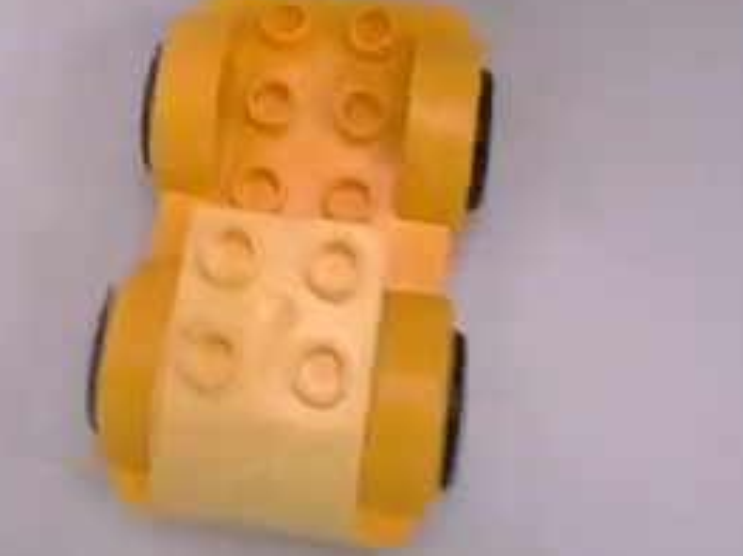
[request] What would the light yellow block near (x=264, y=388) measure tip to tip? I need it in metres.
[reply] Based on the photo, the length of the light yellow block near (x=264, y=388) is estimated at 0.048 m.
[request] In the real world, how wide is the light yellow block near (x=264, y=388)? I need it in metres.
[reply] From the image, the width of the light yellow block near (x=264, y=388) is estimated at 0.032 m.
